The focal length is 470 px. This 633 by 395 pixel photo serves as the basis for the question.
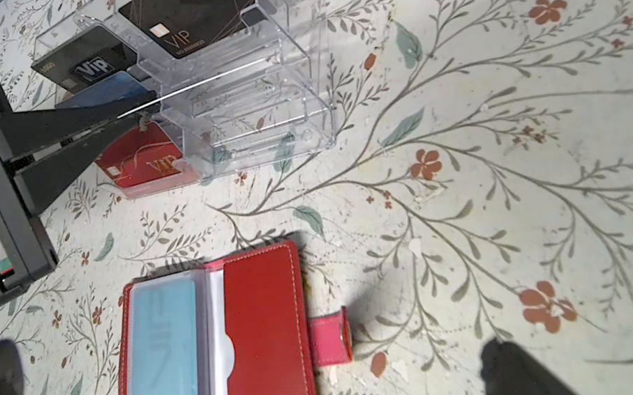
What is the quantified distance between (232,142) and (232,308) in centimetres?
10.3

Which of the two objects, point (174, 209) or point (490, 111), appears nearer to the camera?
point (490, 111)

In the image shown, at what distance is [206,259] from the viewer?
324 millimetres

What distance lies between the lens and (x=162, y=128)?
1.004ft

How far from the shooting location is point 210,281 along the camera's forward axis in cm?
31.1

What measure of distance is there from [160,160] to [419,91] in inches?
7.31

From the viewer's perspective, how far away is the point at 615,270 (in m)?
0.21

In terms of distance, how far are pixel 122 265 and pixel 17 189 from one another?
0.606ft

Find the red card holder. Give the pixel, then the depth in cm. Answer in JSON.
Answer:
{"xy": [269, 343], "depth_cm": 27.7}

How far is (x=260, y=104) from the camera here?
0.32 metres

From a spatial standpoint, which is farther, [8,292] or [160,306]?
[160,306]

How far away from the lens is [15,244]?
0.20 m

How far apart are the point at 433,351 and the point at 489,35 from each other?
0.480 feet

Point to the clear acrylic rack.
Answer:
[261,84]

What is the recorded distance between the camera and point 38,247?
0.653ft

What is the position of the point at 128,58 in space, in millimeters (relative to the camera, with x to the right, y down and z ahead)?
(-131, -89, 299)

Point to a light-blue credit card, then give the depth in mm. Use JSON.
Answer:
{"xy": [164, 366], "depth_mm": 308}

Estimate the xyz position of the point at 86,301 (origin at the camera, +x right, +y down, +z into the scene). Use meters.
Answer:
(-0.190, 0.078, 0.386)

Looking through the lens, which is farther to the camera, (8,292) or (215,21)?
(215,21)

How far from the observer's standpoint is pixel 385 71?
27.3 centimetres
